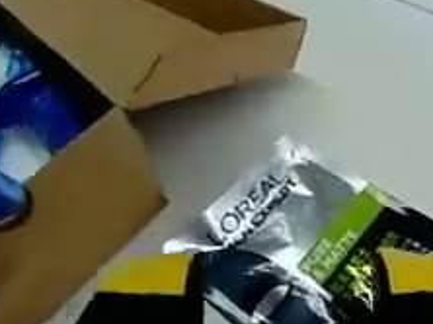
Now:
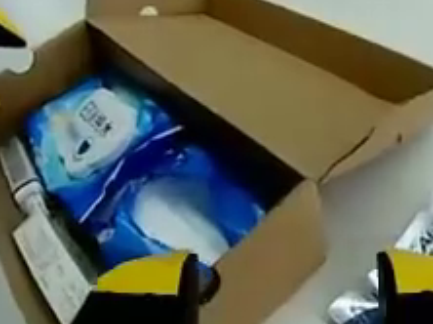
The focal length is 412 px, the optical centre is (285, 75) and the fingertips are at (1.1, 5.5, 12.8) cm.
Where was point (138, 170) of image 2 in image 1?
[1, 114]
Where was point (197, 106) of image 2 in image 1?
[49, 50]
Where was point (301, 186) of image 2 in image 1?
[109, 114]
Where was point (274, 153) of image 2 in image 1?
[96, 85]
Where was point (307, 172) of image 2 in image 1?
[116, 100]
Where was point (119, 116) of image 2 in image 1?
out of view
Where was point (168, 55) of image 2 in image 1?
[39, 9]
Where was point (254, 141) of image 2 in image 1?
[84, 77]
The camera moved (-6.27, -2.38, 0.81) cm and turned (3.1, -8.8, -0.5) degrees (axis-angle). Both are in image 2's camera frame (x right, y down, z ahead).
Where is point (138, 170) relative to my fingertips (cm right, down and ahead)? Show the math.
In image 1: (1, 114)
Lens distortion: too large to triangulate
Estimated depth ≈ 25.7 cm
Right of the camera ≈ -9.8 cm
Down from the camera ≈ 6.4 cm
From the fingertips = (right, down, depth) − fingertips = (-9.8, 6.4, 25.7) − (1.1, 5.5, 12.8) = (-10.9, 0.9, 12.9) cm
If I closed now, would that point be between the fingertips? no
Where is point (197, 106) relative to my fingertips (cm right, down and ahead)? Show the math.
In image 1: (49, 50)
Lens distortion: too large to triangulate
Estimated depth ≈ 25.0 cm
Right of the camera = (x − centre x) × depth / focal length = (197 − 285) × 25.0 / 412 = -5.3 cm
Down from the camera = (y − centre y) × depth / focal length = (106 − 75) × 25.0 / 412 = 1.9 cm
From the fingertips = (right, down, depth) − fingertips = (-5.3, 1.9, 25.0) − (1.1, 5.5, 12.8) = (-6.4, -3.6, 12.2) cm
If I closed now, would that point be between the fingertips? no
